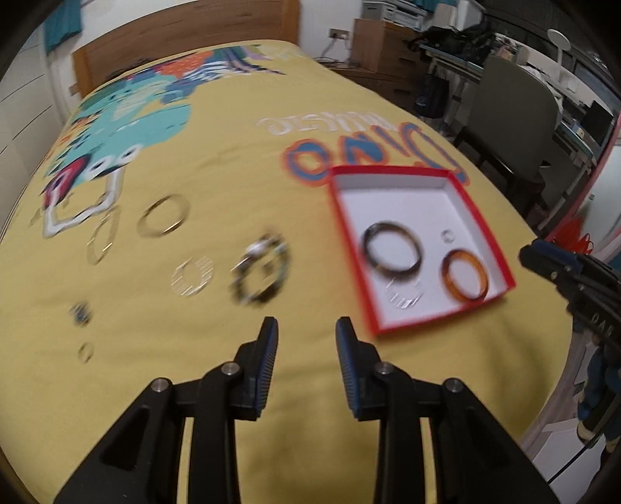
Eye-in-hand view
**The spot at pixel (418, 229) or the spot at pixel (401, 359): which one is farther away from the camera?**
spot at pixel (418, 229)

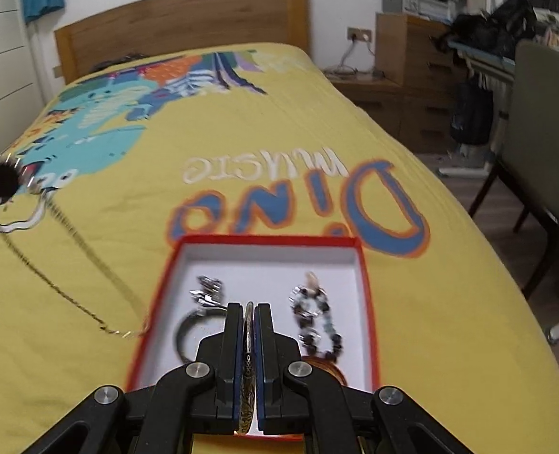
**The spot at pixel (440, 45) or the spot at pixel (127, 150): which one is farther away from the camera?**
spot at pixel (440, 45)

